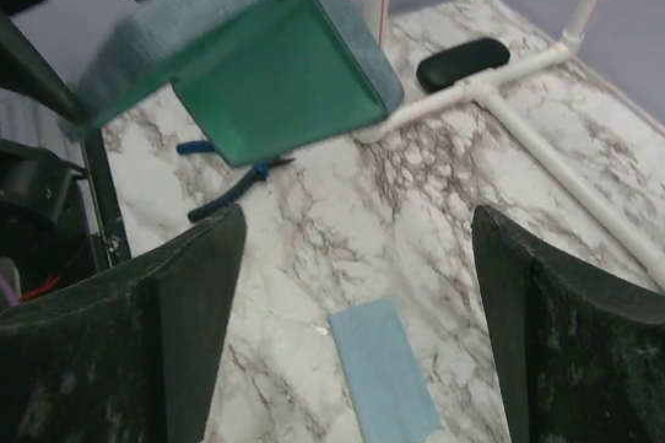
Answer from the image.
Query: distance from fingertips to the light-blue cloth strip at column 392, row 400?
Result: 14.5 inches.
